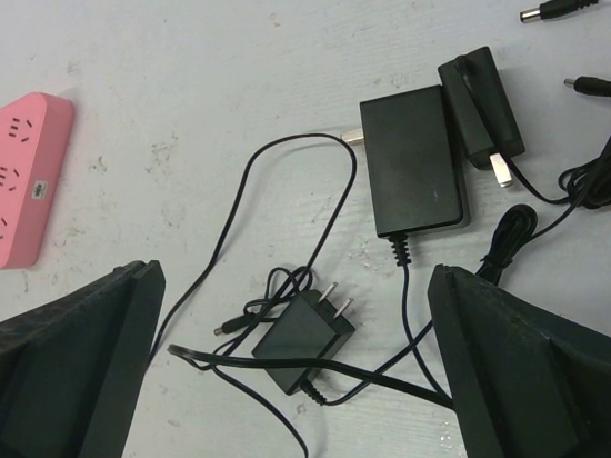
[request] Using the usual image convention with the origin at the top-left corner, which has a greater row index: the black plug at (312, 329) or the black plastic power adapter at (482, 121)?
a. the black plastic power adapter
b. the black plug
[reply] b. the black plug
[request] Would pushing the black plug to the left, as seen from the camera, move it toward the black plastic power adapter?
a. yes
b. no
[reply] b. no
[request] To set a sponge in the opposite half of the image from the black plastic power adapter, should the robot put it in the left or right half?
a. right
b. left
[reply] b. left
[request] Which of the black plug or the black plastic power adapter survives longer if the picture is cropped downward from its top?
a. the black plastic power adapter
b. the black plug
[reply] b. the black plug
